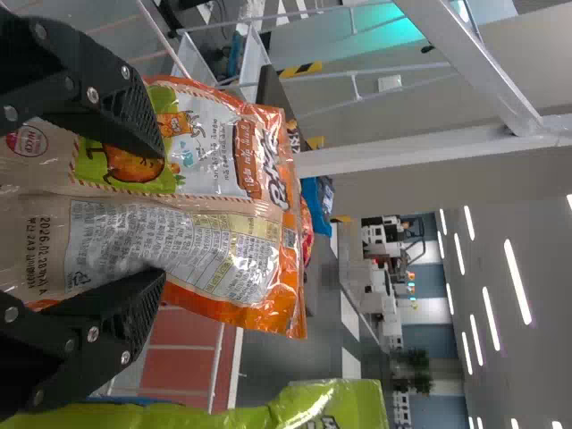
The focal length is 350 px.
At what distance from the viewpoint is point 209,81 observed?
7.365 feet

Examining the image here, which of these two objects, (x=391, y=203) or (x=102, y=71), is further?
(x=391, y=203)

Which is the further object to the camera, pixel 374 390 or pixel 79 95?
pixel 374 390

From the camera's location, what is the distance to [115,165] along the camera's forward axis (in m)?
0.156

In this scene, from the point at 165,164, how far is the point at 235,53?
2641 mm

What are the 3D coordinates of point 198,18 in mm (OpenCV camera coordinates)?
(-622, -1330, 2386)

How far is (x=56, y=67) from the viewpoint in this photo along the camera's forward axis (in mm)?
97

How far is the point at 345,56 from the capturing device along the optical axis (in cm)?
210.1

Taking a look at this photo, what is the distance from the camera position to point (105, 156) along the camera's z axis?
0.155 meters

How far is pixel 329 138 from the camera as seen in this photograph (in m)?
1.802

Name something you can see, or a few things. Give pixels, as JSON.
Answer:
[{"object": "bag", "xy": [223, 170]}]

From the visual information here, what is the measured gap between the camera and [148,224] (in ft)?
0.497

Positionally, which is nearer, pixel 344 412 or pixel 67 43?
pixel 67 43

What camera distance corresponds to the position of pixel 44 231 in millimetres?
137

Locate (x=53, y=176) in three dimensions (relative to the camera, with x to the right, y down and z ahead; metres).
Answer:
(-0.100, -0.015, 0.147)

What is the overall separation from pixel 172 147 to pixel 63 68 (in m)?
0.072

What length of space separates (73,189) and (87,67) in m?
0.063

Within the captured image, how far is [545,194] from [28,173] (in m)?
2.286
